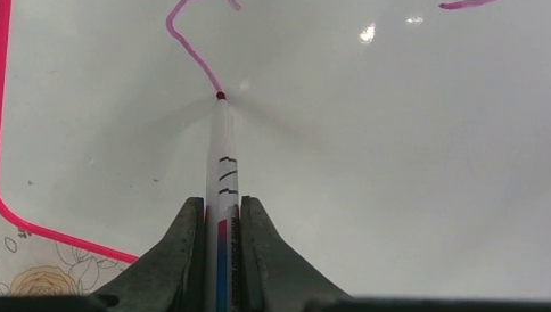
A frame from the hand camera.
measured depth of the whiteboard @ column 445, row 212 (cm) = 22
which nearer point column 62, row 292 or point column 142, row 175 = point column 142, row 175
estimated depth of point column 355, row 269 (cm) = 24
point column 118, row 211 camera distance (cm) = 23
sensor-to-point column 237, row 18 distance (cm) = 18
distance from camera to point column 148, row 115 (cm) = 20
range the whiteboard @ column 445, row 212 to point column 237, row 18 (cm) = 12
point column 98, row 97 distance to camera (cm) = 19
